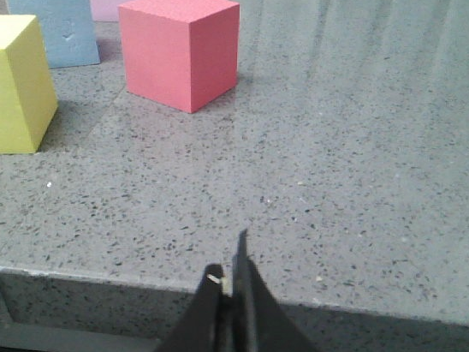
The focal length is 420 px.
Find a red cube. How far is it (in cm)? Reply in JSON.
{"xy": [179, 34], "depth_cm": 26.5}
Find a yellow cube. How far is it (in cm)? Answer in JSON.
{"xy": [4, 98], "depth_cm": 22.5}
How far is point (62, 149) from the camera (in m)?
0.251
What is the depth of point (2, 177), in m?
0.227
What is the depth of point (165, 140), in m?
0.264
